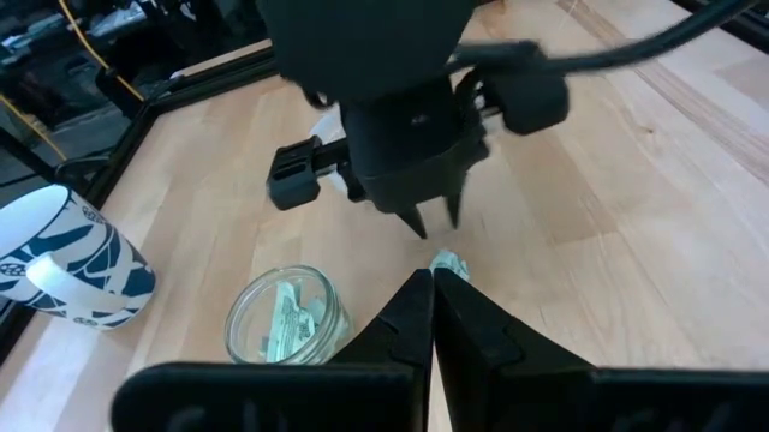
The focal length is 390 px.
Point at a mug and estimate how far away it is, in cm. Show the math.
Pixel: (76, 274)
Endpoints: (52, 314), (93, 207)
Span in pixels = √((93 − 52)² + (314 − 207)²) = 115 px
Physical span ≈ 8.5 cm
Depth = focal length × physical span / span in pixels = 390 × 8.5 / 115 = 28.8 cm
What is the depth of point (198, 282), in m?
0.337
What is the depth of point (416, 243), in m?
0.297
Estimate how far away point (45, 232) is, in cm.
26.2
